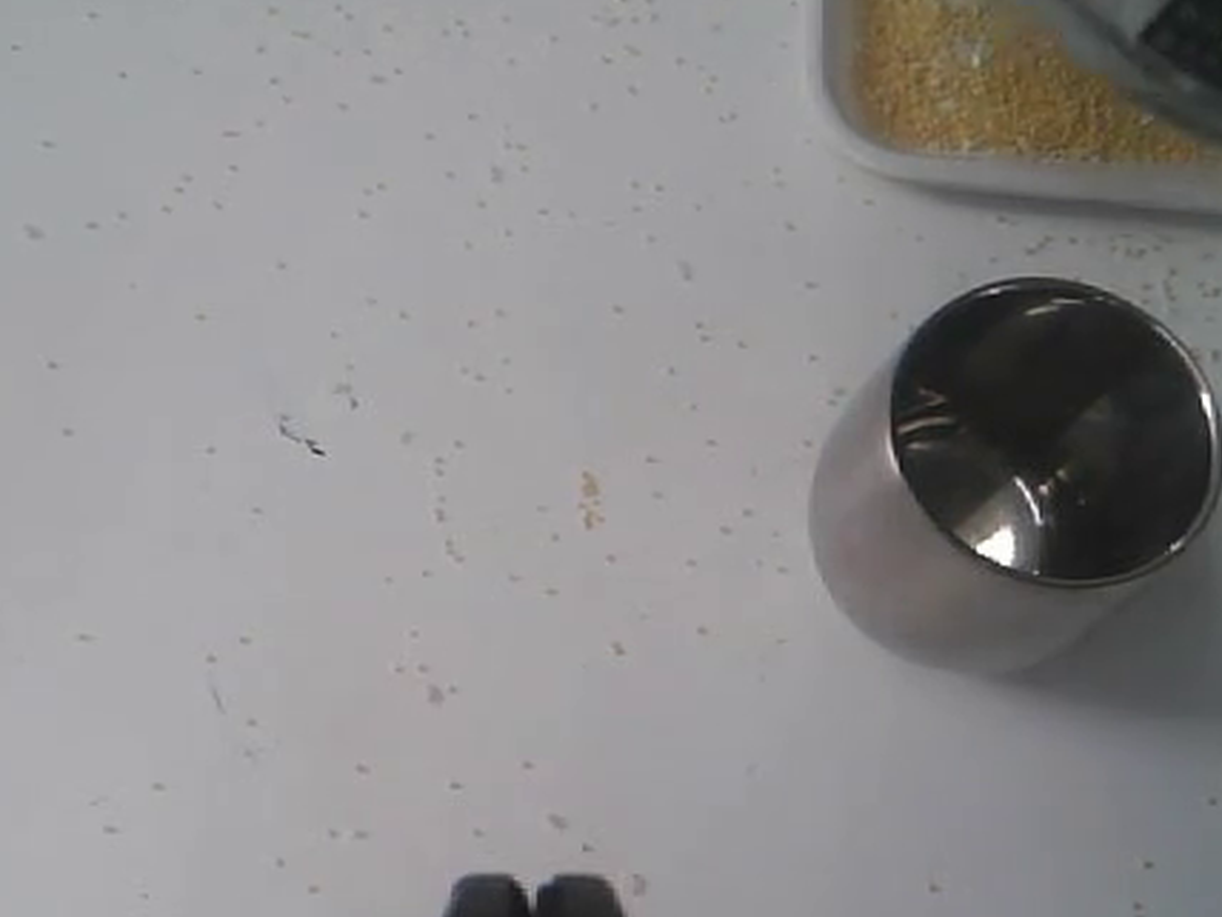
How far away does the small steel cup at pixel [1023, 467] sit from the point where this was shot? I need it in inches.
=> Maybe 13.2 in.
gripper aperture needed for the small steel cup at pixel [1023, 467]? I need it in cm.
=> 8.7 cm wide.
